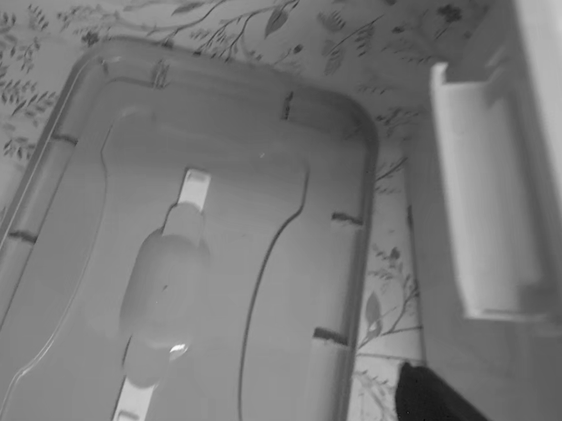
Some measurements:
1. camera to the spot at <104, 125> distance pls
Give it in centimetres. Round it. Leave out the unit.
32
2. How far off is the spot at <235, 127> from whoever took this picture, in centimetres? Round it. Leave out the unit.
34
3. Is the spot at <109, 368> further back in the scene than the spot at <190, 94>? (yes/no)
No
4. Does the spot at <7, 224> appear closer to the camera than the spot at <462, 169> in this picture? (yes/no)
No
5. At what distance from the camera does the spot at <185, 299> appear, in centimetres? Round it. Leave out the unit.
30
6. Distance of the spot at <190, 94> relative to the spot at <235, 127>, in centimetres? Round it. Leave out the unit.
5
